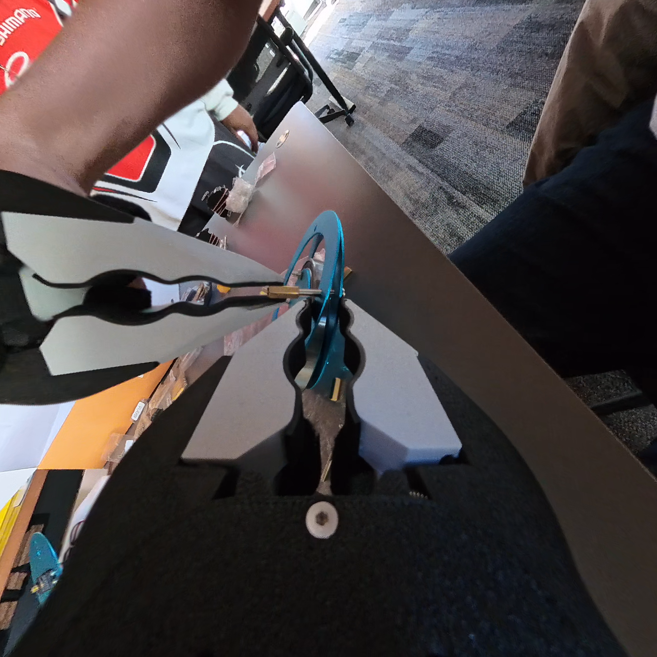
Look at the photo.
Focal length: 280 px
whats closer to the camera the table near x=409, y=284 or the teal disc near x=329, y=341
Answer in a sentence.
It looks like the teal disc is nearer.
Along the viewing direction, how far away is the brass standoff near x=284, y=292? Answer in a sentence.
I'd say 5.4 inches.
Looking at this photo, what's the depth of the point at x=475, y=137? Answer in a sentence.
I'd estimate 46.9 inches.
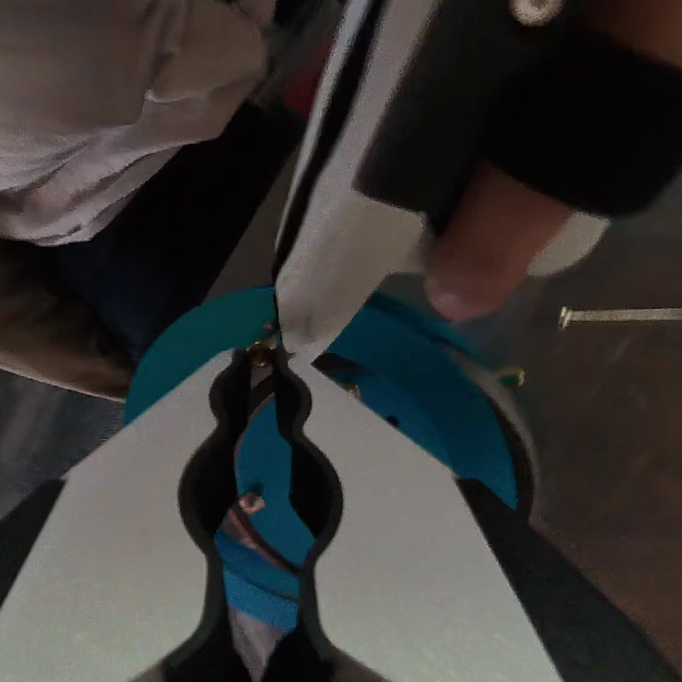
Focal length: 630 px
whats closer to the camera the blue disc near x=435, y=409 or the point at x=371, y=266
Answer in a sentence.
It looks like the point at x=371, y=266 is nearer.
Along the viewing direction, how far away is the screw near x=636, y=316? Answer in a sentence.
I'd say 7.5 inches.
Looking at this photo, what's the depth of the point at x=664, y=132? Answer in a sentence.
I'd estimate 3.9 inches.
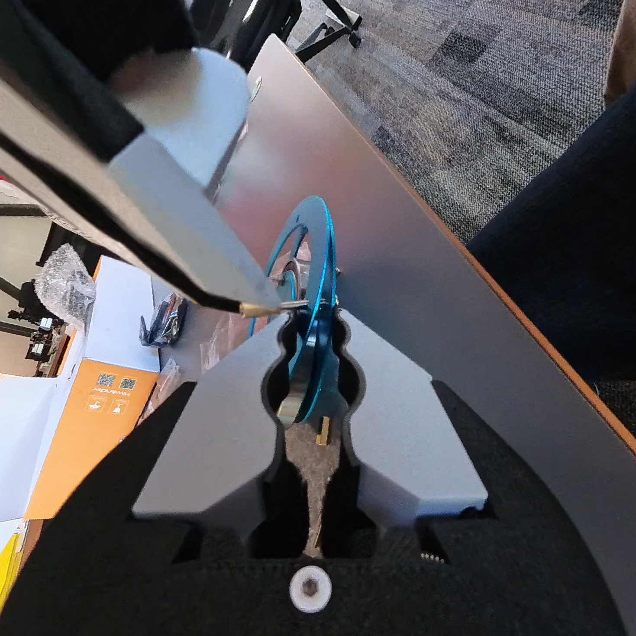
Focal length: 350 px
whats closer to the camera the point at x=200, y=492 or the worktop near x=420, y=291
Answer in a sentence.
It looks like the point at x=200, y=492 is nearer.
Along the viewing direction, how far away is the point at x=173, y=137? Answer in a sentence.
I'd say 4.1 inches.
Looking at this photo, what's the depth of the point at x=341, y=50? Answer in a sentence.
I'd estimate 85.4 inches.
